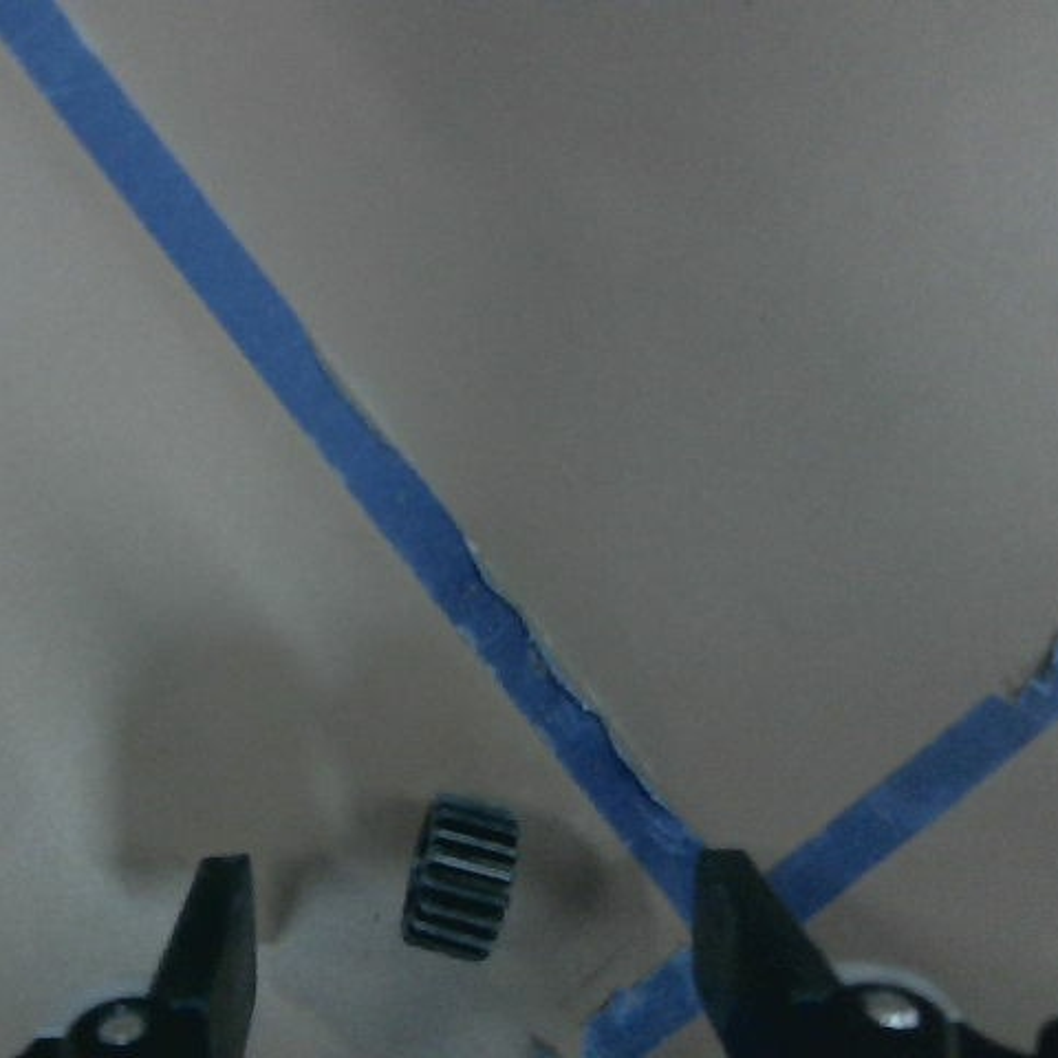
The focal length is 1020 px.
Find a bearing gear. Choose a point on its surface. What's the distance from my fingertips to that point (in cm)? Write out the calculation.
Where the fingertips would meet: at (470, 898), depth ≈ 16.0 cm
Bearing gear: at (461, 873), depth ≈ 14.8 cm
Forward = object depth − fingertip depth = 14.8 − 16.0 = -1.2 cm
Right of the fingertips ≈ -0.2 cm
Down from the fingertips ≈ -0.8 cm
Distance = √(forward² + right² + down²) = √((-1.2)² + (-0.2)² + (-0.8)²) = 1.5 cm
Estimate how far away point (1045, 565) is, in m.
0.157
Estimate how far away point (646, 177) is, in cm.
15.4
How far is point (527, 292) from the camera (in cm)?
15.4
